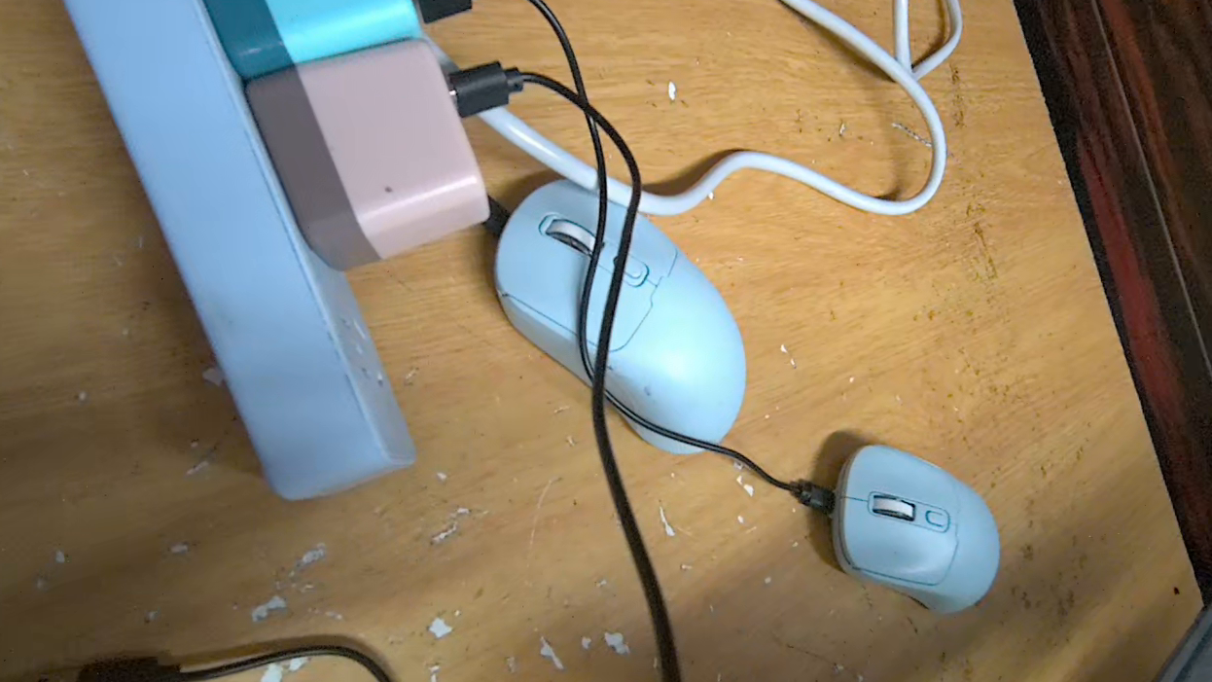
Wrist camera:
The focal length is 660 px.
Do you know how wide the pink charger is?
44 millimetres
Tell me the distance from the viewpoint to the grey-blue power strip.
145 millimetres
